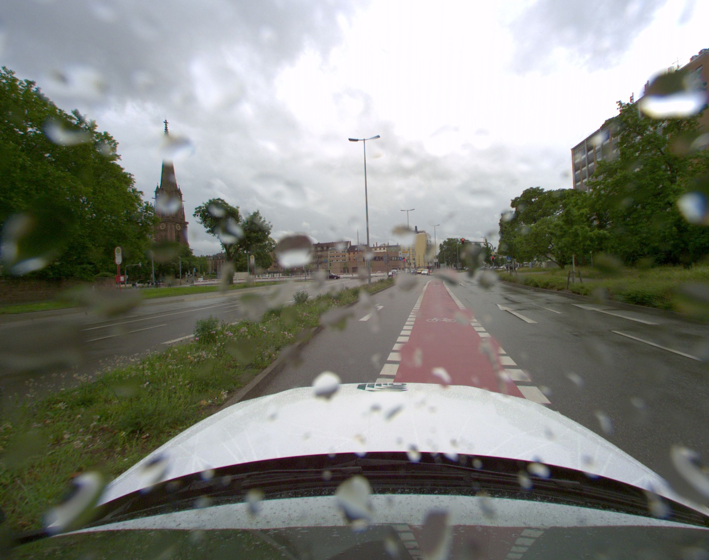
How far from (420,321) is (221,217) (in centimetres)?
3643

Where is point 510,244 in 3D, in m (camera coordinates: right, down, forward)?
(16.34, -3.61, 30.03)

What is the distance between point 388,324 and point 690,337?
6.70 meters

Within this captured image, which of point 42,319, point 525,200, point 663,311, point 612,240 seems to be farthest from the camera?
point 525,200

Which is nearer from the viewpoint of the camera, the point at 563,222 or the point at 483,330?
the point at 483,330

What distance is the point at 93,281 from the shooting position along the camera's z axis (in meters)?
35.8

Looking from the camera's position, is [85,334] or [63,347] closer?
[63,347]

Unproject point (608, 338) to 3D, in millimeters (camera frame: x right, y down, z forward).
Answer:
(5480, 1252, 6125)

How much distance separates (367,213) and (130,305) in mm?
16843

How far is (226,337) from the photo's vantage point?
20.5 ft

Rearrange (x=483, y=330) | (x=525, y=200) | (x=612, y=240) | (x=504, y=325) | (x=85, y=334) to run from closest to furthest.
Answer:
(x=483, y=330) → (x=504, y=325) → (x=85, y=334) → (x=612, y=240) → (x=525, y=200)

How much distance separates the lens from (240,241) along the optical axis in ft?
129

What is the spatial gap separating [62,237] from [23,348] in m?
25.7

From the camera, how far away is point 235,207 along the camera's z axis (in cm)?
3891

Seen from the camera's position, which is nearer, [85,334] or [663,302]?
[663,302]

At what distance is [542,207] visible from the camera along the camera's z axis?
64464 mm

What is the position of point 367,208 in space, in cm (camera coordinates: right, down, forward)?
(113, -579, 2439)

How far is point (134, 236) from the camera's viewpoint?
44.1m

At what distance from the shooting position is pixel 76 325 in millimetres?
13270

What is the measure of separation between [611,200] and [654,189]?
343cm

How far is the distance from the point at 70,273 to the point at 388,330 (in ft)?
136

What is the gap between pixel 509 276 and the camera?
31.2 m

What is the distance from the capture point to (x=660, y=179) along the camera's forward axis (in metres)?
22.0
